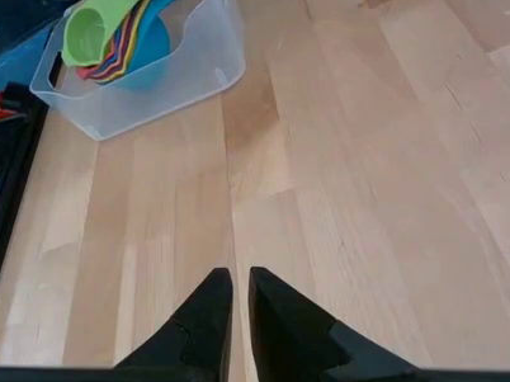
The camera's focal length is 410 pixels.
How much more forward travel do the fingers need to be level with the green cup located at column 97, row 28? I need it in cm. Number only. 28.0
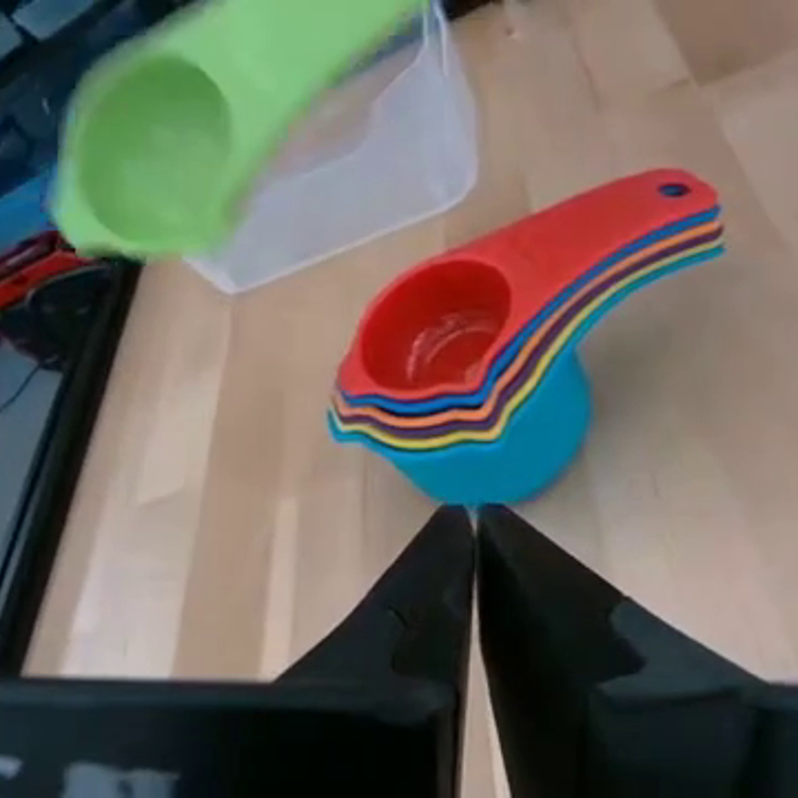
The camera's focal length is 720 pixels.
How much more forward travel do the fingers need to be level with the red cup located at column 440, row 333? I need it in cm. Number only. 17.6
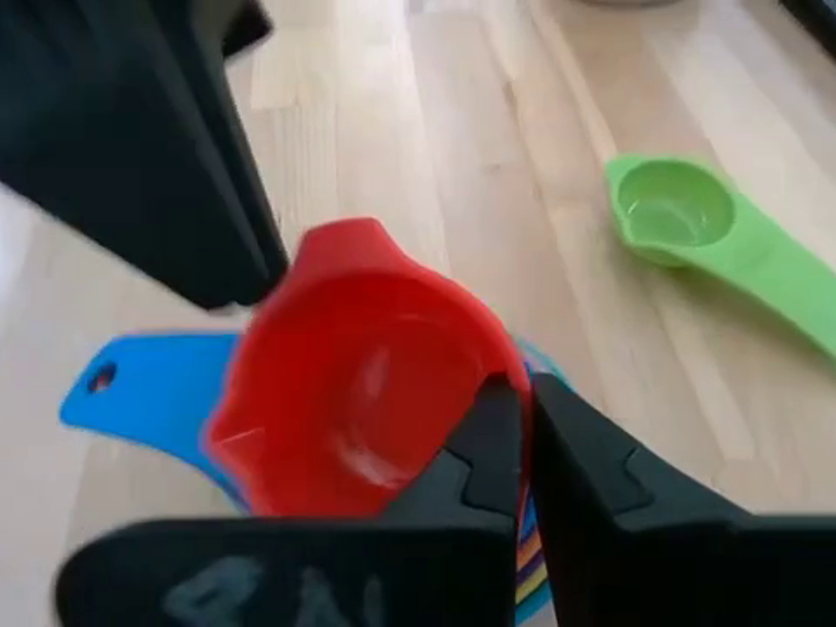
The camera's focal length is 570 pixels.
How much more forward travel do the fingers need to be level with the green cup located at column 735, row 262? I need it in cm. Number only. 11.5
